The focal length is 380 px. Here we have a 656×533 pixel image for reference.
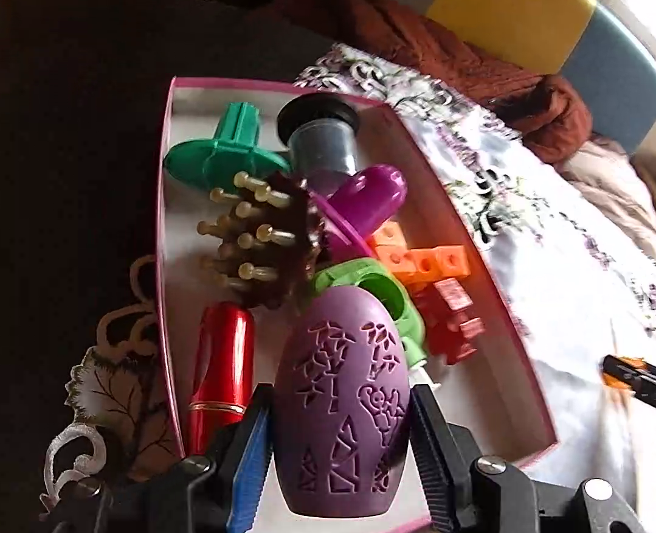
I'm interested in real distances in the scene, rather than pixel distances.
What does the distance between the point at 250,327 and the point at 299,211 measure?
0.055m

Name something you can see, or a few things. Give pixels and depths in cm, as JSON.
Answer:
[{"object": "pink box", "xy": [478, 258], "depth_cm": 23.0}]

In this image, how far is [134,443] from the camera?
13.2 cm

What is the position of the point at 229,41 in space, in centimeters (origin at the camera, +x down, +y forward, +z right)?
(-25.6, 35.8, -11.2)

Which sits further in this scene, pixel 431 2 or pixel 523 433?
pixel 431 2

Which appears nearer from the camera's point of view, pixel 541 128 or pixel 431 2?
pixel 541 128

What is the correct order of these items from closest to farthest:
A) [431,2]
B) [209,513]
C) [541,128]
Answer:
1. [209,513]
2. [541,128]
3. [431,2]

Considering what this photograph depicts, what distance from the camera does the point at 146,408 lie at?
0.467 ft

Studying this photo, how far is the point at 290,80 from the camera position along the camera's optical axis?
0.342 m

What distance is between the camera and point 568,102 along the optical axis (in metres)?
0.644

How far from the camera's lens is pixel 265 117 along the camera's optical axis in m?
0.281

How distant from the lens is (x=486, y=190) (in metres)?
0.355

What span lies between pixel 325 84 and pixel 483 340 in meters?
0.286

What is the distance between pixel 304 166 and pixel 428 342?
12.5 centimetres

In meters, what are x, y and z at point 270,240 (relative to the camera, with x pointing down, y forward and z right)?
(-0.011, 0.152, -0.023)

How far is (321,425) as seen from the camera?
0.310 feet

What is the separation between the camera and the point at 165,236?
19.3 centimetres

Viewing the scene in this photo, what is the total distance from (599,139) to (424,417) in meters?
1.120
